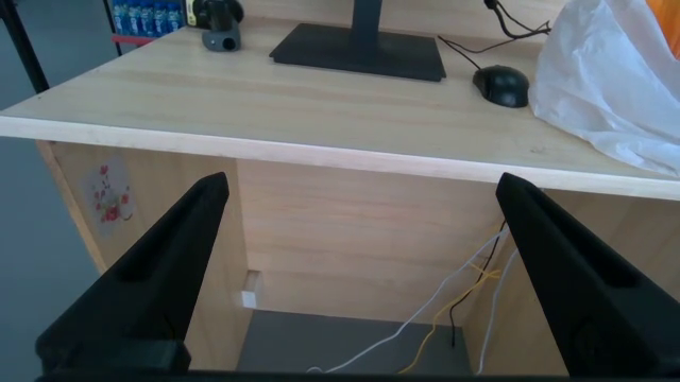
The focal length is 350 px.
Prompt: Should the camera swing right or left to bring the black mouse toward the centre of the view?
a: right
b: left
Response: a

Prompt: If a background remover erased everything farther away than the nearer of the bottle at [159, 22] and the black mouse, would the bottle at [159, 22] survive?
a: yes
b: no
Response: b

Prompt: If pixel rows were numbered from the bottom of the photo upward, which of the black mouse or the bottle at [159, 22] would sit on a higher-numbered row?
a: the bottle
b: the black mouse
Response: a

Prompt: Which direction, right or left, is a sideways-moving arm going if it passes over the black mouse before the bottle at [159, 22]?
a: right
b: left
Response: b

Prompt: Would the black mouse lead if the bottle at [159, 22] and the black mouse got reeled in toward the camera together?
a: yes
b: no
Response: a

